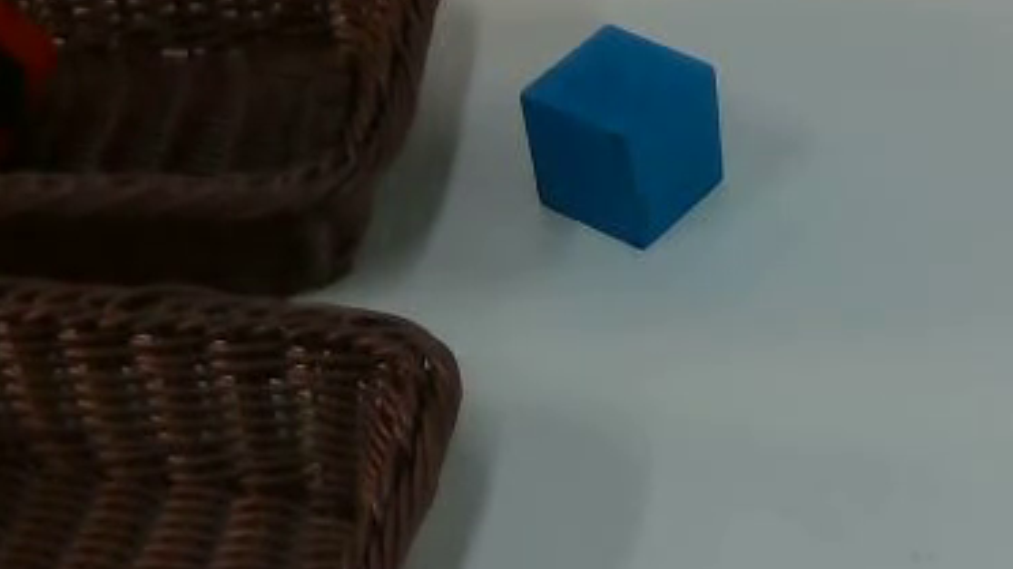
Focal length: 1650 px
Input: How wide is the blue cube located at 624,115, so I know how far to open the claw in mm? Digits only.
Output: 76
